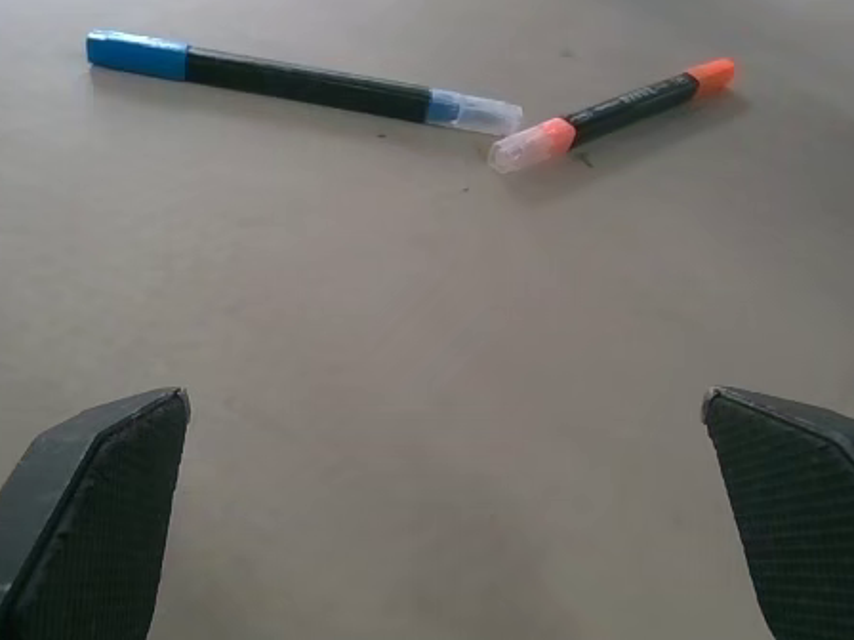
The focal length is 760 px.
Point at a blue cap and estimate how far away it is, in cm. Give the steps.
Location: (124, 52)
Edge pixels: (86, 46), (185, 63)
Size in the image = sqrt((185 - 86)^2 + (63 - 46)^2) = 100 px
Real size ≈ 2.9 cm
Distance from the camera = focal length * real size / size in the image = 760 * 2.9 / 100 = 22.0 cm
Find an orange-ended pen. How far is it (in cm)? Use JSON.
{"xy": [530, 147], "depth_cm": 21.4}
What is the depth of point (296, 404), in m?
0.154
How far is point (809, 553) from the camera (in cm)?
7.7
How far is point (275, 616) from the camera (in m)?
0.126
